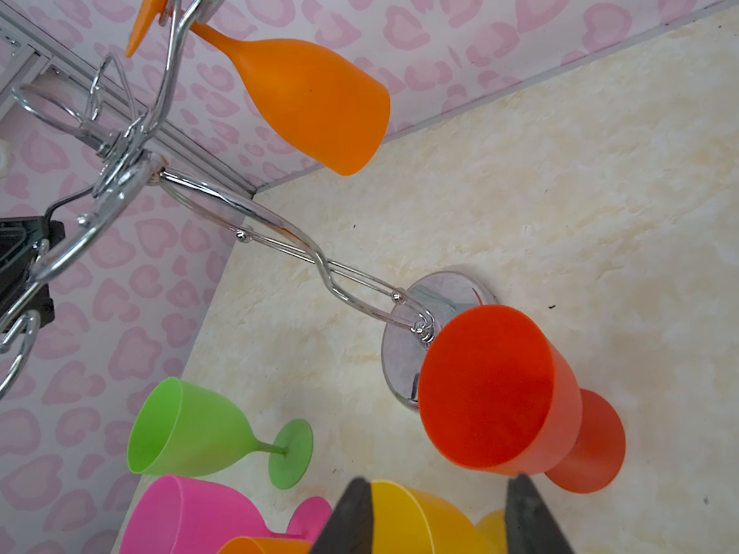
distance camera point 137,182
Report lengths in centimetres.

That's 25.3 cm.

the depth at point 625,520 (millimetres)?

Roughly 280 mm.

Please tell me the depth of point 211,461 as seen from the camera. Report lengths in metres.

It's 0.446 m away.

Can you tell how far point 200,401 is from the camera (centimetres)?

43.9 cm, roughly.

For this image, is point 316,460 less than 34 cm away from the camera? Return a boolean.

False

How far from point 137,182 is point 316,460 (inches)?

~14.2 in

